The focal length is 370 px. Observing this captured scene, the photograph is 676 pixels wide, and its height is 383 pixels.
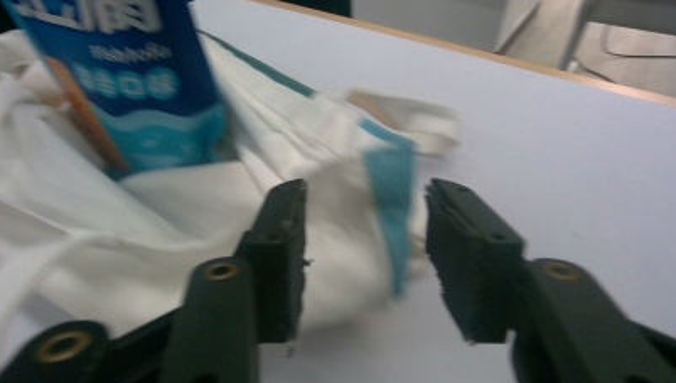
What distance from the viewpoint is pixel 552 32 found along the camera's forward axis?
188.5cm

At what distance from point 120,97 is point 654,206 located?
1.114 ft

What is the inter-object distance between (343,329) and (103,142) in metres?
0.18

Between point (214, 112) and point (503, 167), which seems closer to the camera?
point (214, 112)

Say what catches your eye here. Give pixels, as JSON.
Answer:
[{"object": "bag", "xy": [258, 130]}]

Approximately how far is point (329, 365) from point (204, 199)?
111 mm

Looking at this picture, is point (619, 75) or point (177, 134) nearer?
point (177, 134)

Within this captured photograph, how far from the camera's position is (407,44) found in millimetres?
433

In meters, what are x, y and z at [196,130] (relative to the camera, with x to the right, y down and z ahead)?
(-0.081, -0.035, 0.209)

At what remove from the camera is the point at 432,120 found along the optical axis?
0.28m

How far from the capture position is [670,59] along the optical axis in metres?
1.66

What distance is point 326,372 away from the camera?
0.605ft

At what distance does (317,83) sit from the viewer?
1.242 ft

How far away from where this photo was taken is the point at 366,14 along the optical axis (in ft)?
5.75

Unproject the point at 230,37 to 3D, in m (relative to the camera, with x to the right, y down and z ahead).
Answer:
(-0.138, -0.196, 0.465)

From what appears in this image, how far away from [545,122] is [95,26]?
1.076 feet

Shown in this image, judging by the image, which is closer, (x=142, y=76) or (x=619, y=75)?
(x=142, y=76)

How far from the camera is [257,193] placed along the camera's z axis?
0.680 ft
